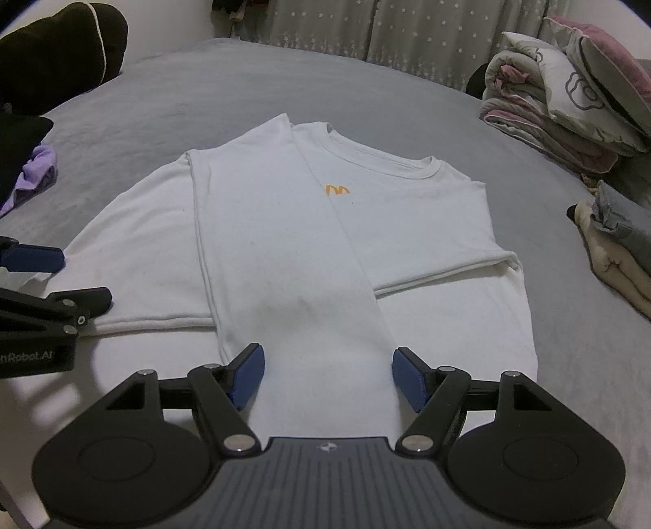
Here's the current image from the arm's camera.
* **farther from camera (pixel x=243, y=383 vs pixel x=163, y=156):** pixel x=163, y=156
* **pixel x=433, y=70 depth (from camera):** 176.5 centimetres
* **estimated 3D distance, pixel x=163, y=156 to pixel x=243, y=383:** 29.4 centimetres
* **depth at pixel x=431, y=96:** 77.8 centimetres
